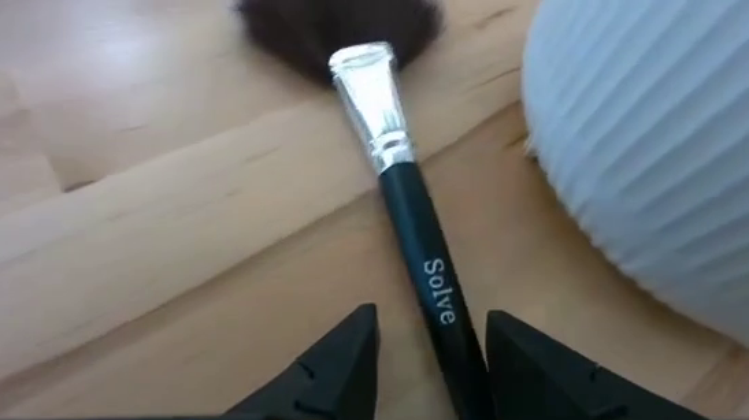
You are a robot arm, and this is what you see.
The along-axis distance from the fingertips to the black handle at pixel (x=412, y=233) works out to 1.1 centimeters.
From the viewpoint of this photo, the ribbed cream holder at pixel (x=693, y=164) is 8.3 centimeters away.
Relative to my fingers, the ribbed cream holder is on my right.
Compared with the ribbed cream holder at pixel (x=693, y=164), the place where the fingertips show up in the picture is lower.
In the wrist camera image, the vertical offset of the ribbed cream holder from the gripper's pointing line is 4.2 centimeters up.
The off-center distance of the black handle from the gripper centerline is 0.6 centimeters to the left.
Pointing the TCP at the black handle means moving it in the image up.
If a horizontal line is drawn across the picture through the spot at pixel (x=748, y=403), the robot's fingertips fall above it.
